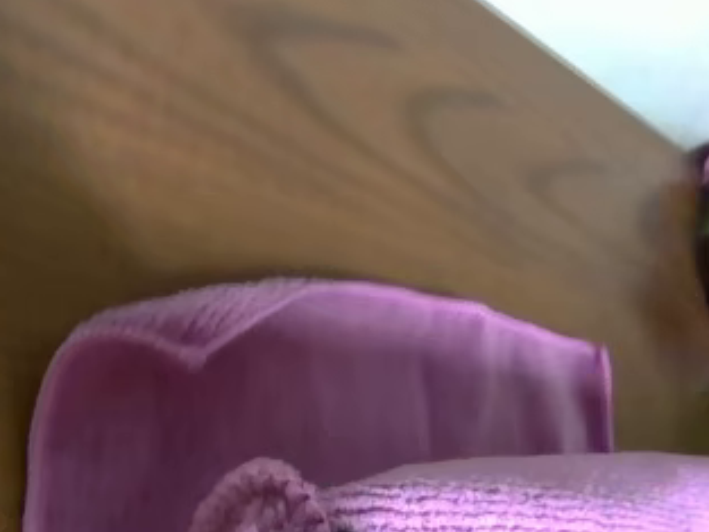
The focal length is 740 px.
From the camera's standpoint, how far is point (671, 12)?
0.479 metres

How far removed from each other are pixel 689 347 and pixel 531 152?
196mm

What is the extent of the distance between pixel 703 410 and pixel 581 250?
0.159 metres

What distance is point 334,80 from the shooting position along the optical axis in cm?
30.8

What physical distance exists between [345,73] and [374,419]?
0.148 metres

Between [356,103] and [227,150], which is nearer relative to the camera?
[227,150]

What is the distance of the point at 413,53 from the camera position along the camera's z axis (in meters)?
0.361

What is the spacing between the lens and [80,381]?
18.5 cm

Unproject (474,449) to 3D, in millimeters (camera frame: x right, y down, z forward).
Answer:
(47, 73, 291)

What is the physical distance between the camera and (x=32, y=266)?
7.49 inches

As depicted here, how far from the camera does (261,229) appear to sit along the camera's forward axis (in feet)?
0.835

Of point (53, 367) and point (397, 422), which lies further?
point (397, 422)

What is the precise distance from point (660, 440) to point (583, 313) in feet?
0.315

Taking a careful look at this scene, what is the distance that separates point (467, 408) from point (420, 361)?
3.1 centimetres

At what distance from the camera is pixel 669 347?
0.485m

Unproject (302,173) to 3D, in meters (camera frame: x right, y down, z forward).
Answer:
(-0.020, -0.034, 0.278)

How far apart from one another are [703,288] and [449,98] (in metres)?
0.300

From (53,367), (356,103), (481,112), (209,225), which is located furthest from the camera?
(481,112)

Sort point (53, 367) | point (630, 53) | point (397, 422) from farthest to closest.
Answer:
point (630, 53), point (397, 422), point (53, 367)

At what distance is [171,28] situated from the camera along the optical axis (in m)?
0.251

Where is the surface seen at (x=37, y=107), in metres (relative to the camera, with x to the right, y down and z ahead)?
(-0.090, -0.045, 0.205)

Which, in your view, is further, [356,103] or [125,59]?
[356,103]

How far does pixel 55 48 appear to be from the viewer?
0.215 meters
